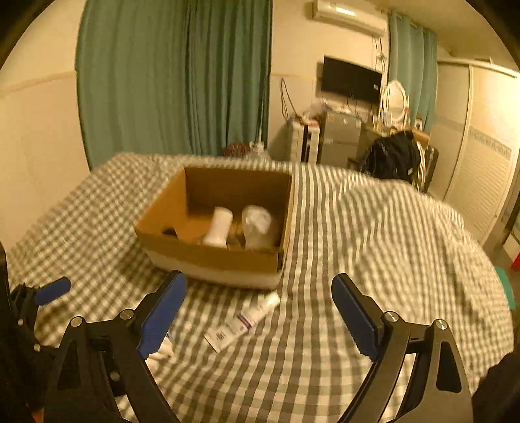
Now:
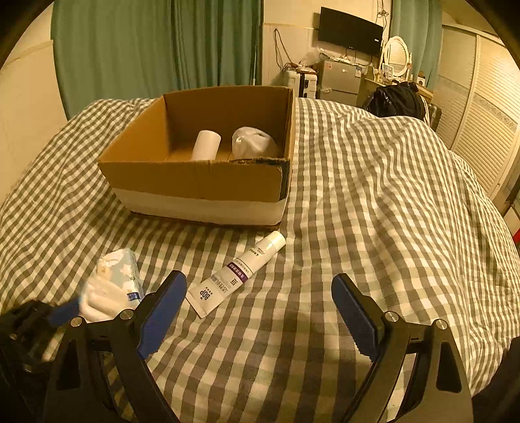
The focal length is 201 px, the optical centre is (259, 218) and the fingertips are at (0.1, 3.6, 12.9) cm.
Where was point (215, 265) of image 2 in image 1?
[227, 316]
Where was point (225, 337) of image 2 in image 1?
[236, 364]
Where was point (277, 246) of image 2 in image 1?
[273, 304]
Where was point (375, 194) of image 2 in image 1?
[353, 263]
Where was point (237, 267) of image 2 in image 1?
[244, 318]
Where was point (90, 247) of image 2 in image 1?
[122, 292]
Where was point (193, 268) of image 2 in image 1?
[210, 316]
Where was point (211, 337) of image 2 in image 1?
[226, 364]
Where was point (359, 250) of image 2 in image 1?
[333, 309]
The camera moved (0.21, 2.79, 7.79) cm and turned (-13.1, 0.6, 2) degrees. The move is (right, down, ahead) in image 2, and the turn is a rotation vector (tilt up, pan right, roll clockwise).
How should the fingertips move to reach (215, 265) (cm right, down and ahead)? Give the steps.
Same point in image 1: (227, 316)
Lens distortion: too large to triangulate
Estimated depth ≈ 19.9 cm
Right of the camera ≈ -4.5 cm
Down from the camera ≈ 4.9 cm
From the fingertips = (right, down, depth) - fingertips = (-4.5, 4.9, 19.9) - (0.1, 3.6, 12.9) = (-4.6, 1.3, 7.0) cm
Between the fingers? no
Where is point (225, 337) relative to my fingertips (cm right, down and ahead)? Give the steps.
Same point in image 1: (236, 364)
Lens distortion: too large to triangulate
Estimated depth ≈ 12.6 cm
Right of the camera ≈ -2.5 cm
Down from the camera ≈ 8.6 cm
From the fingertips = (right, down, depth) - fingertips = (-2.5, 8.6, 12.6) - (0.1, 3.6, 12.9) = (-2.6, 5.0, -0.3) cm
Between the fingers? no
